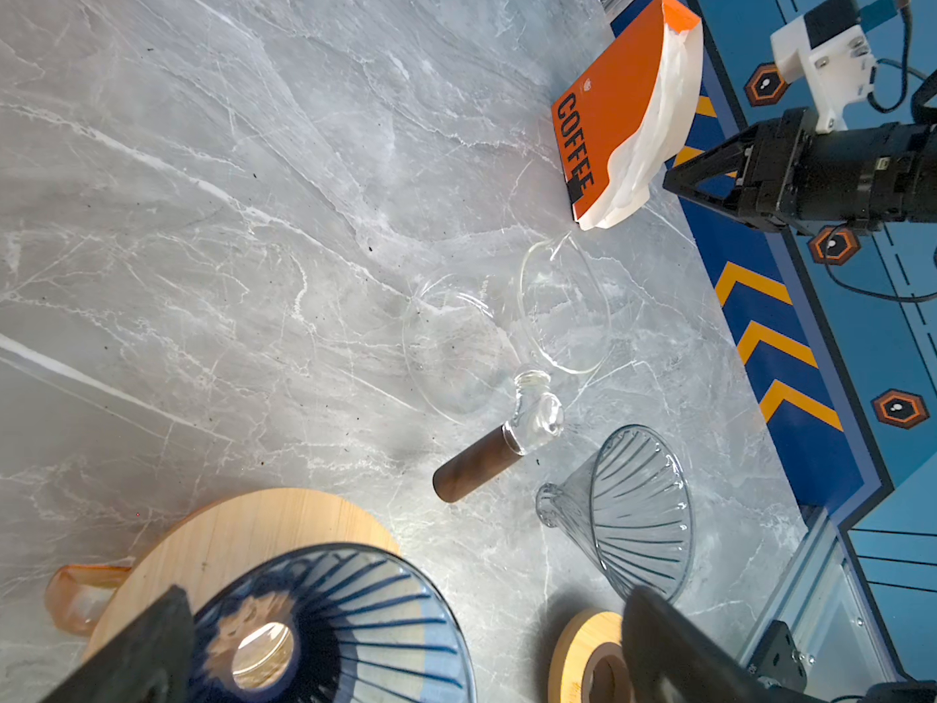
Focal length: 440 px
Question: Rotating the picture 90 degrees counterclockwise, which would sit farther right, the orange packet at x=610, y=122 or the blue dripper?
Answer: the blue dripper

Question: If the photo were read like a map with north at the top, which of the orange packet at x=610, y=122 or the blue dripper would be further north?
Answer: the orange packet

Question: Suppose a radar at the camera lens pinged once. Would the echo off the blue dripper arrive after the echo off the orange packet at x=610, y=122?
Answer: no

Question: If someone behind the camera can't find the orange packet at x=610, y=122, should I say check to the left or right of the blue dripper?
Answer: right

